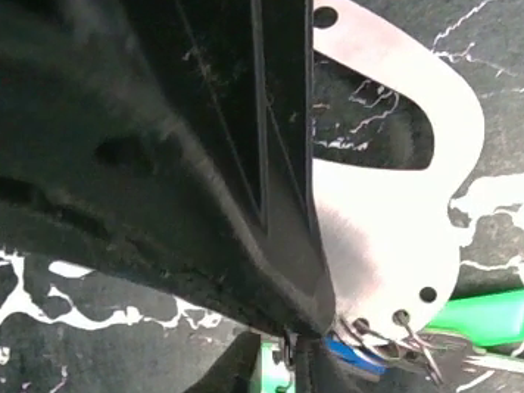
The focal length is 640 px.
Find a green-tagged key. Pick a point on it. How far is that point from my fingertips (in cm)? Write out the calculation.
Where the fingertips would meet: pixel (275, 345), depth ≈ 14.9 cm
Green-tagged key: pixel (501, 318), depth ≈ 18.8 cm
Ahead = object depth - fingertip depth = 18.8 - 14.9 = 3.9 cm
Right of the fingertips ≈ 6.5 cm
Down from the fingertips ≈ -0.3 cm
Distance = √(ahead² + right² + down²) = √(3.9² + 6.5² + (-0.3)²) = 7.6 cm
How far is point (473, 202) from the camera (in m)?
0.195
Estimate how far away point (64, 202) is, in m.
0.078
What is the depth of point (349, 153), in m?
0.199
